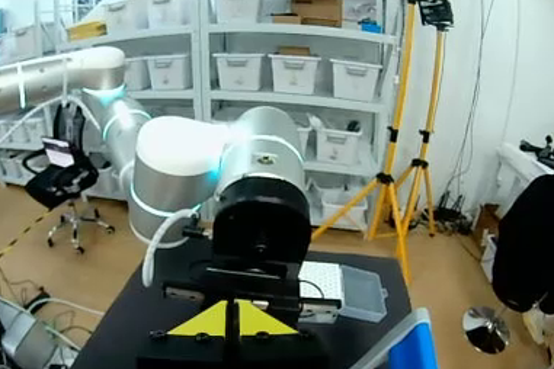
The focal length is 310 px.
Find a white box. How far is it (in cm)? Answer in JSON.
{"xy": [239, 70], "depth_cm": 171.6}
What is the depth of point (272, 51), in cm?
200.9
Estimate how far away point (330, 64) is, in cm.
176.7
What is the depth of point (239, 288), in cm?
23.1
